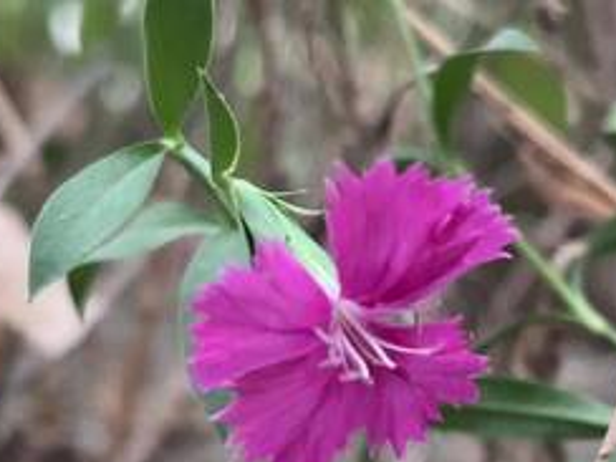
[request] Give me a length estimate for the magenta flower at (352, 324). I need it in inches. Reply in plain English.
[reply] 1.3 inches end to end.
